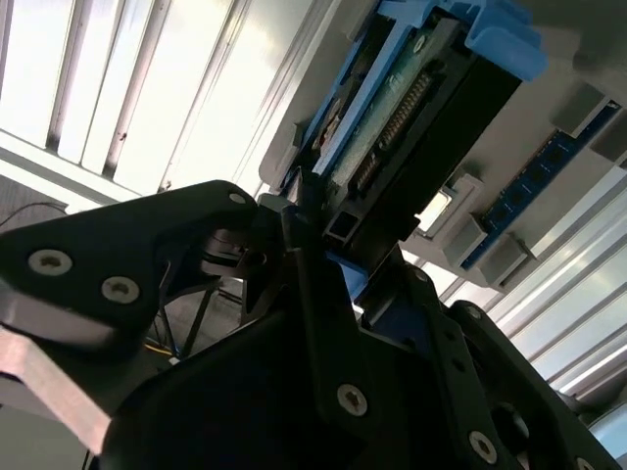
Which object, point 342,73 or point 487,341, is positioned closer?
point 487,341

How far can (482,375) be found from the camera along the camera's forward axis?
10.3cm

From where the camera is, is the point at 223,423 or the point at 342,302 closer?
the point at 223,423

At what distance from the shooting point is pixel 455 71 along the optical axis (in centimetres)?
8.8

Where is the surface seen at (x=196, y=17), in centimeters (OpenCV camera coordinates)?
(-6.8, -12.7, 22.6)

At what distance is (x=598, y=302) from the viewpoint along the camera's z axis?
32.7cm

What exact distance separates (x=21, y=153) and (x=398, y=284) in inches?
11.31

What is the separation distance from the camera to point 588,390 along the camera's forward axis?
0.387 metres

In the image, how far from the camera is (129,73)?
0.800 ft

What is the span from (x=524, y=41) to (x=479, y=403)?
7.4 centimetres

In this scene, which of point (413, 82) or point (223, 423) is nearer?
point (223, 423)

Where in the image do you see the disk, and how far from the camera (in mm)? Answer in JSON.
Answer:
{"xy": [411, 108], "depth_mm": 97}

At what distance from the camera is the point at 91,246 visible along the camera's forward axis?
2.86 inches

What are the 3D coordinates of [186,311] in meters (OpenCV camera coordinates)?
(-0.471, 0.297, 1.463)

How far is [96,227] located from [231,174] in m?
0.205

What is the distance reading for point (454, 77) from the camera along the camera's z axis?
0.288 ft

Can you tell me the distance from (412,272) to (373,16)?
0.133m

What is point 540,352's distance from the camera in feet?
1.188
